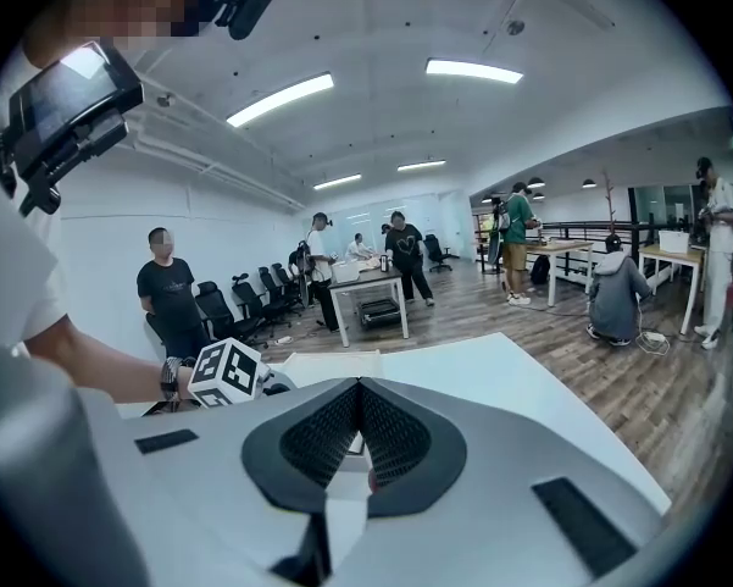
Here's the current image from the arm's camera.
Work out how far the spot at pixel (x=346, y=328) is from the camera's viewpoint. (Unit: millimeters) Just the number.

2679

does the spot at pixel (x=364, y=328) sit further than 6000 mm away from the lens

No

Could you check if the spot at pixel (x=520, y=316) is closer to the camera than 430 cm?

Yes

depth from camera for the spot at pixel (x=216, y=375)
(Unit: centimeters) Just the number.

16.3

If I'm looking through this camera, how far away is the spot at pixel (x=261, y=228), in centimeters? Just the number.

377.5

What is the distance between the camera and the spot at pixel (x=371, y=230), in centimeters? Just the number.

541.3

